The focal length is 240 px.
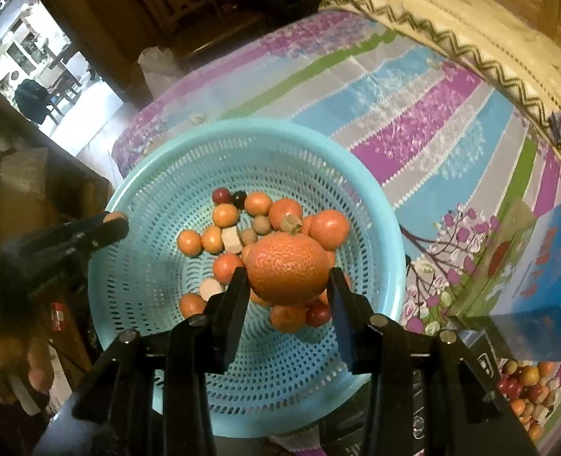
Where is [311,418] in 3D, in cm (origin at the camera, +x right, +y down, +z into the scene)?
(2.5, 16.0, 15.1)

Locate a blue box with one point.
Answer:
(552, 282)

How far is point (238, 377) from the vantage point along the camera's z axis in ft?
0.81

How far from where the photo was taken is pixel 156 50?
2.860 feet

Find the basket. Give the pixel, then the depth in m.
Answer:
(132, 282), 0.271 m

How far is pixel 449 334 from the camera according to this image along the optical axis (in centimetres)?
6.5

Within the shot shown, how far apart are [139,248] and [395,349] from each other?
0.33 m

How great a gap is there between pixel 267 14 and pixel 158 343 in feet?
3.93

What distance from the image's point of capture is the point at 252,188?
0.35 metres

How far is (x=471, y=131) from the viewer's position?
1.057 ft

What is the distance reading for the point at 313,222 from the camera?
0.885ft

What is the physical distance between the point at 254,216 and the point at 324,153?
0.448 ft

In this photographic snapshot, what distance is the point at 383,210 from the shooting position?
0.21 meters

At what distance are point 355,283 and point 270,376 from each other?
0.488 ft

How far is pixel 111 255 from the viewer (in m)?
0.25

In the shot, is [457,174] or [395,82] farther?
[395,82]

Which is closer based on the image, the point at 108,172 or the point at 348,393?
the point at 348,393

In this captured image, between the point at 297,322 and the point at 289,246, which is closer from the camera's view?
the point at 289,246

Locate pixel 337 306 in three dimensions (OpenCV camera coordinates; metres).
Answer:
(0.024, 0.033, 0.096)
